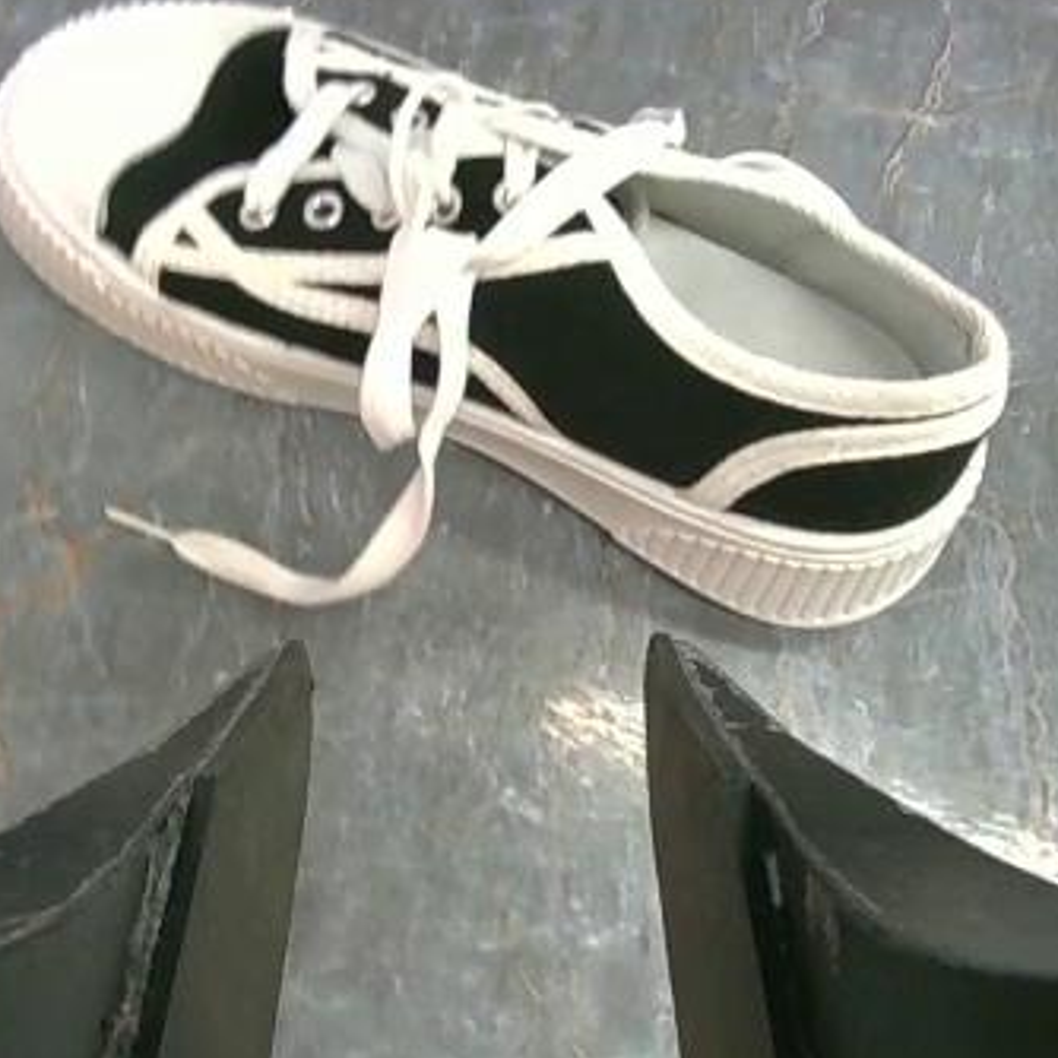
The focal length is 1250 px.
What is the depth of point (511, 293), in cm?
24.8
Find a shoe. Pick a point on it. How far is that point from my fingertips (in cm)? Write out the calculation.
Where the fingertips would meet: pixel (476, 673), depth ≈ 14.9 cm
Shoe: pixel (286, 204), depth ≈ 26.8 cm
Forward = object depth − fingertip depth = 26.8 − 14.9 = 11.9 cm
Right of the fingertips ≈ -4.2 cm
Down from the fingertips ≈ -8.6 cm
Distance = √(forward² + right² + down²) = √(11.9² + (-4.2)² + (-8.6)²) = 15.3 cm
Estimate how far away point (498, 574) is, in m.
0.300
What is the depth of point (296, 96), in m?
0.288
